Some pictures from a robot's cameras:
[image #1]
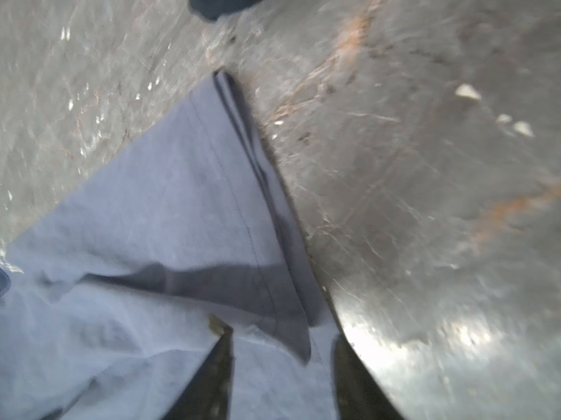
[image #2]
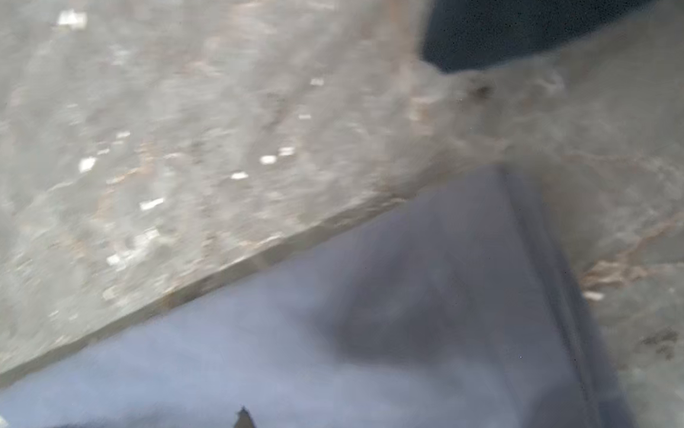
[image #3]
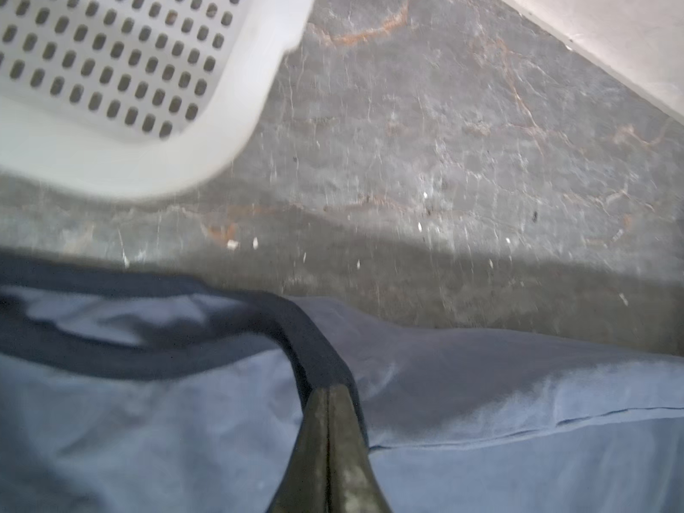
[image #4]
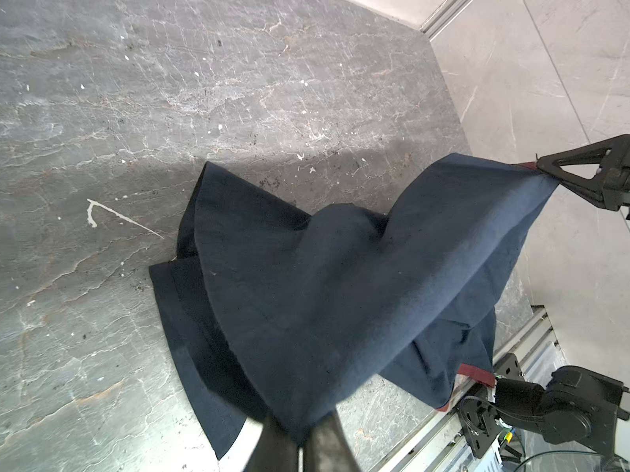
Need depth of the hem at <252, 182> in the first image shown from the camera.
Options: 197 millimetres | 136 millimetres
136 millimetres
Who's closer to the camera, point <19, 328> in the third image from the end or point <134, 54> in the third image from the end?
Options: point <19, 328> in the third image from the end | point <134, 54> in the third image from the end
point <134, 54> in the third image from the end
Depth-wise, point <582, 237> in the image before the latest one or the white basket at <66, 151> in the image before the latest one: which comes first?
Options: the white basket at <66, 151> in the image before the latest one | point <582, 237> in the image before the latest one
the white basket at <66, 151> in the image before the latest one
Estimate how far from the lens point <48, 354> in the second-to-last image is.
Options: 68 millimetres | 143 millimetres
143 millimetres
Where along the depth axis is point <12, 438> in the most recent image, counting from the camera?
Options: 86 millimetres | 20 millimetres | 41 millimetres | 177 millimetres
177 millimetres
